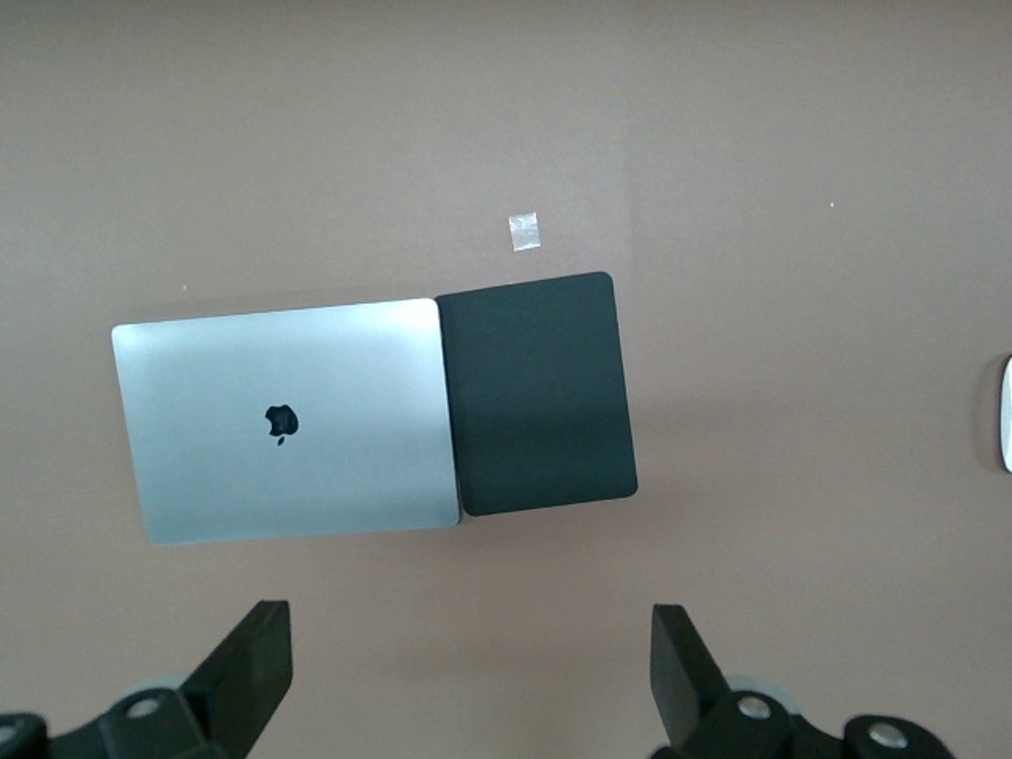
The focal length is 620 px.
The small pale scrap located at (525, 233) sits 53.5 centimetres from the camera.
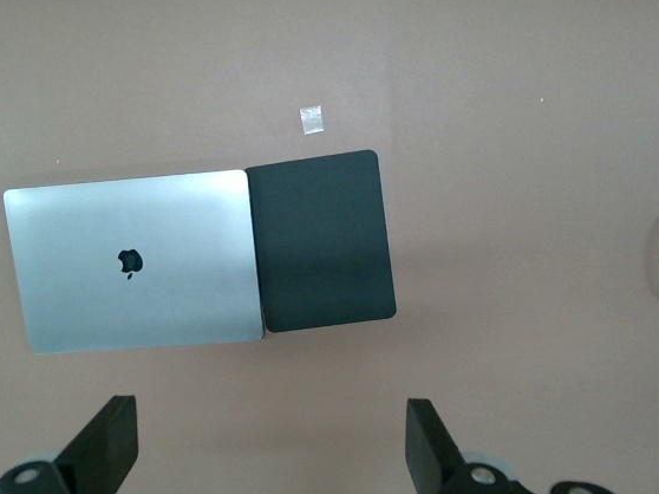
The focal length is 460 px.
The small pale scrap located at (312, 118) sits 53.5 centimetres from the camera.
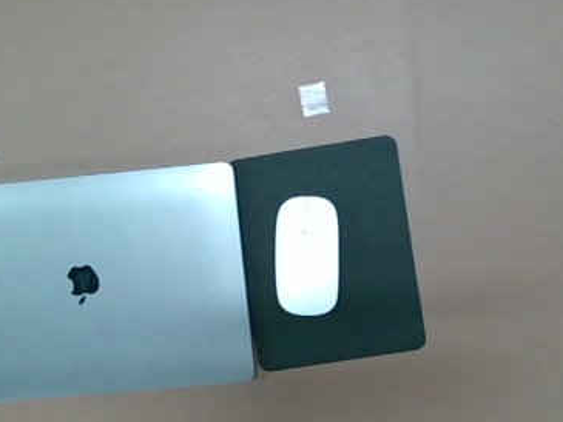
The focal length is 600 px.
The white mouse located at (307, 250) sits 56.5 centimetres from the camera.
